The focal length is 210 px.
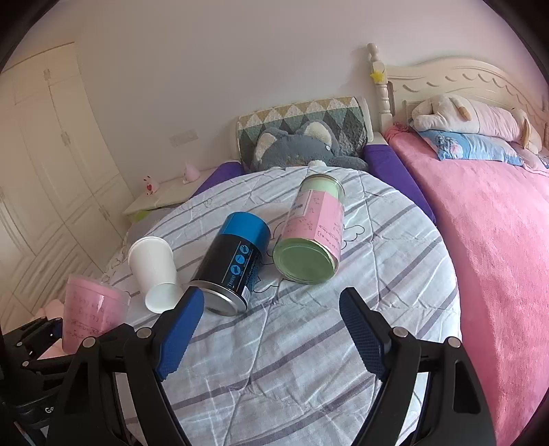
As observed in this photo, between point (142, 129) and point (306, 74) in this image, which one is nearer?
point (306, 74)

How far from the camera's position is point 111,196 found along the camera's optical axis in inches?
63.24

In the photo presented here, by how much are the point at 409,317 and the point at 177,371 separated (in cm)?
23.8

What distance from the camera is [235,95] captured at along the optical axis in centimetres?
106.3

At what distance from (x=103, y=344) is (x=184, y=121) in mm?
1546

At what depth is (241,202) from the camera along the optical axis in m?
0.411

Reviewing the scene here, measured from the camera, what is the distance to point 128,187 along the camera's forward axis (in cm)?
178.7

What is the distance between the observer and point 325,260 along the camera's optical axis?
0.640 feet

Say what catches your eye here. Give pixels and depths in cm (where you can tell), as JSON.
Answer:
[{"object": "white paper cup", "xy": [154, 271], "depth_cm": 22.9}, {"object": "pink bed", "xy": [498, 223]}, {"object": "grey plush cat", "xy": [299, 148], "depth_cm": 87.4}, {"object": "blue-and-black can", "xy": [233, 261], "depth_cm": 20.9}, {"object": "green-and-pink tin", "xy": [314, 233], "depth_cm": 19.2}]

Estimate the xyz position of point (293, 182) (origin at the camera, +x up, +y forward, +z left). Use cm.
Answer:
(10.5, 41.4, -4.7)

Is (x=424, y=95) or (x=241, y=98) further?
(x=241, y=98)

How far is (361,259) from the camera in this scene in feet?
0.746

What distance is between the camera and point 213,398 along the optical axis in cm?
14.6

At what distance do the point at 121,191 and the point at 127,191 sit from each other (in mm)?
68

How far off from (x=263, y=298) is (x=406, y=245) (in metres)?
0.183

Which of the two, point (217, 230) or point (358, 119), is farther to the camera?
point (358, 119)

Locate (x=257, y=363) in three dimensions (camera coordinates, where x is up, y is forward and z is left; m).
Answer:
(-0.117, 0.169, 0.012)

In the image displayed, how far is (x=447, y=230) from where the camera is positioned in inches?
16.68
